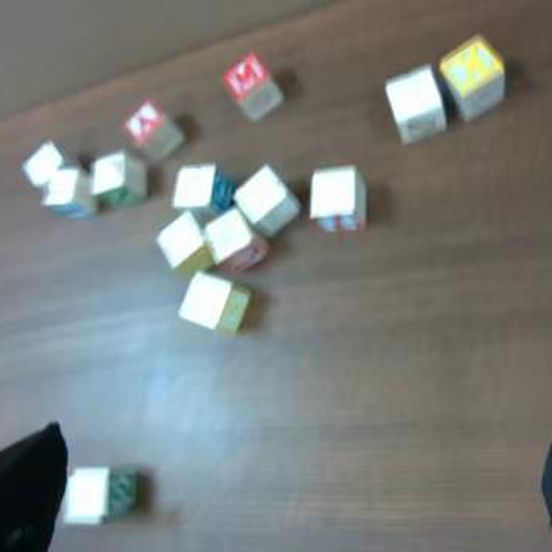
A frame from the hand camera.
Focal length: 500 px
The cream cube @ (x=267, y=201) is positioned to the gripper's left.
Compared with the fingertips, the lettered cube @ (x=471, y=66) sits off to the side by 10.3 centimetres right.
The side offset from the fingertips to the plain-faced cube @ (x=410, y=89) works out to 6.6 centimetres right.
Aligning the fingers with the lettered cube @ (x=471, y=66), as seen in the wrist camera, takes a vertical move of 6.1 centimetres up.
The camera is separated from the plain-faced cube @ (x=410, y=89) by 32.2 centimetres.
In this camera frame, the fingers aim at the plain-faced cube @ (x=410, y=89) once they move up.
